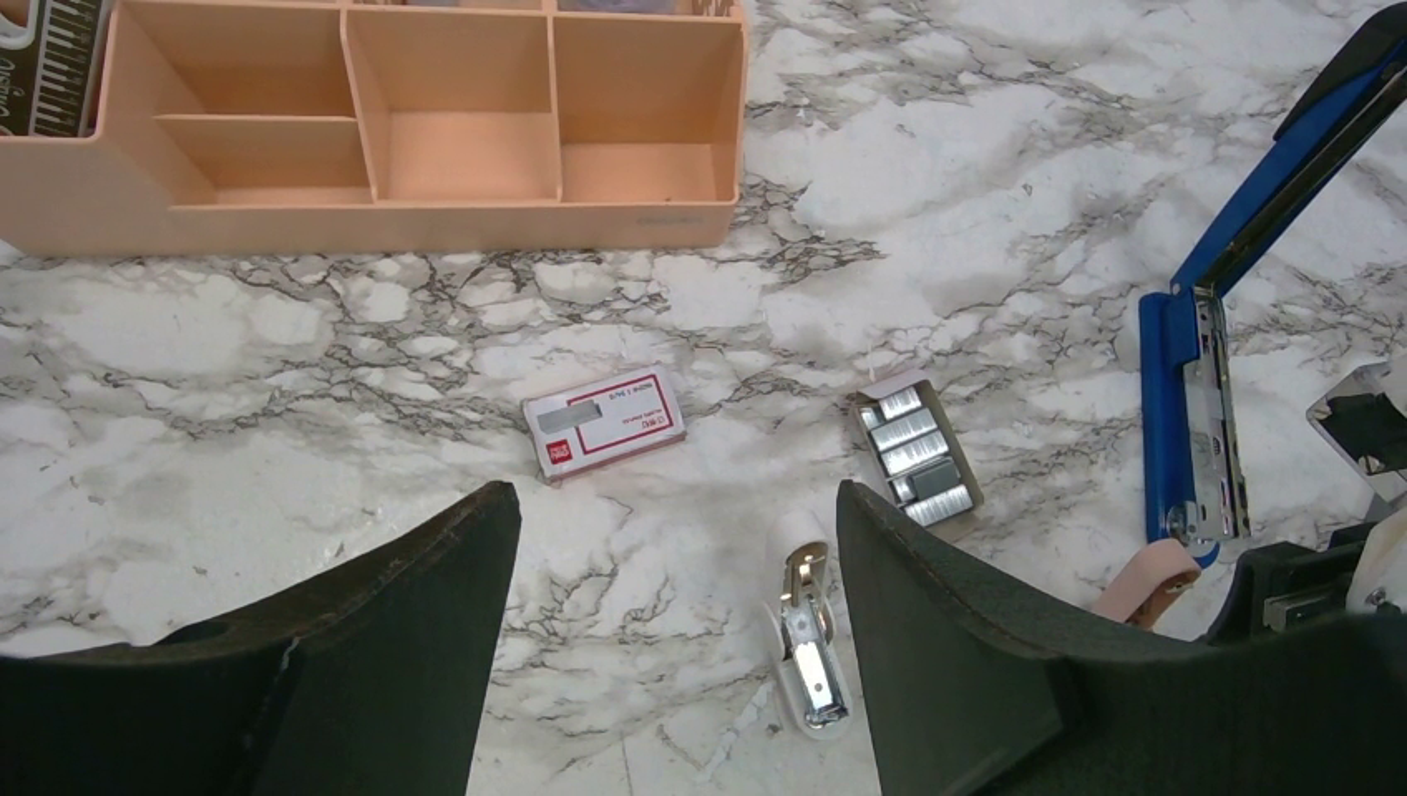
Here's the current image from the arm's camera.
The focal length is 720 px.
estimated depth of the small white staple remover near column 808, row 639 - 31.1 centimetres
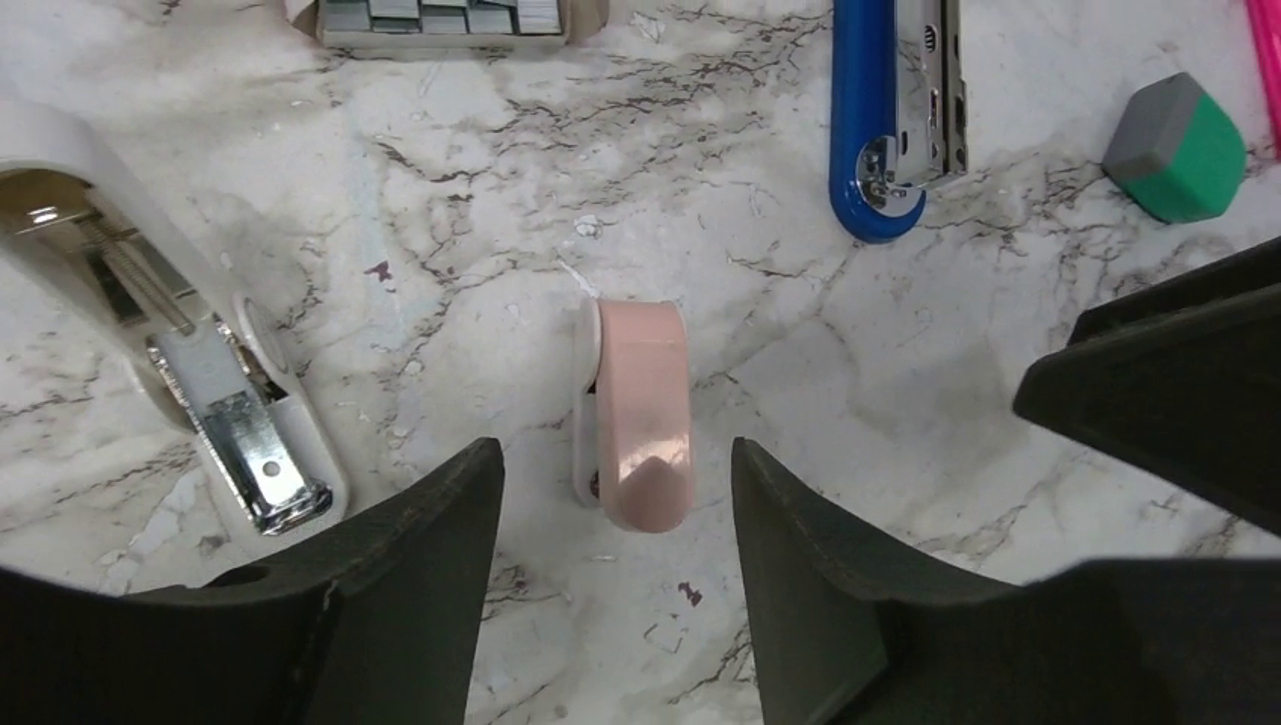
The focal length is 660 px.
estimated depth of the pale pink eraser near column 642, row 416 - 16.9 centimetres
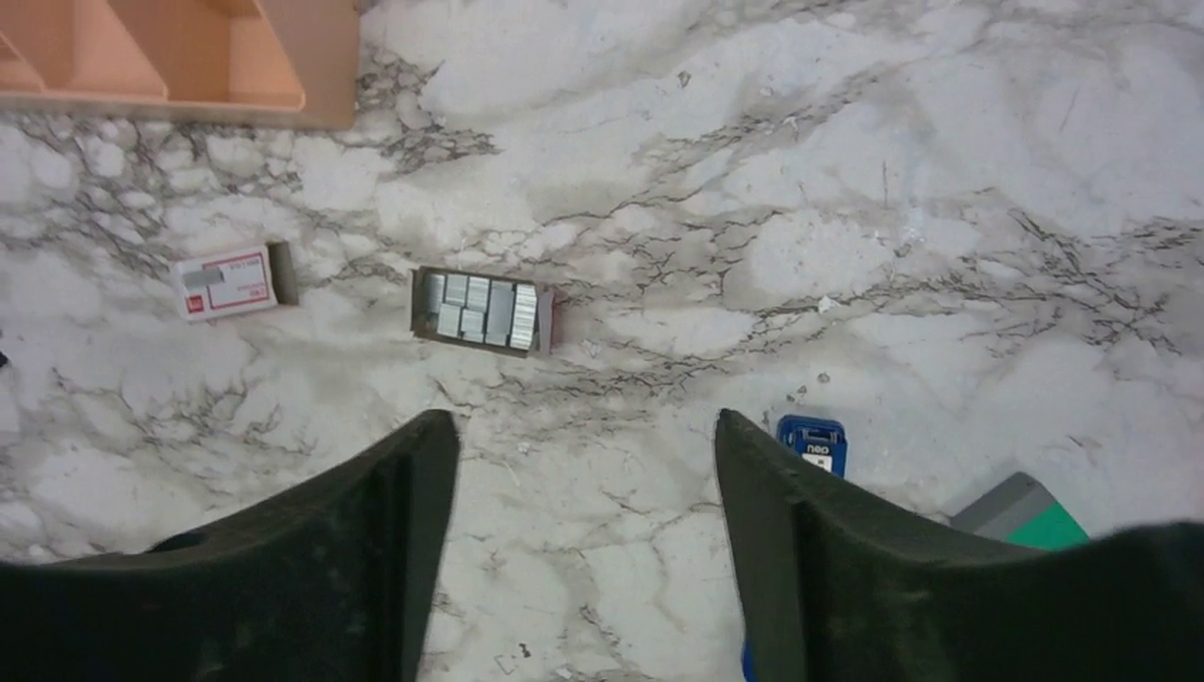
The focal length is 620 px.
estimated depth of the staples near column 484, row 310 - 33.4 centimetres
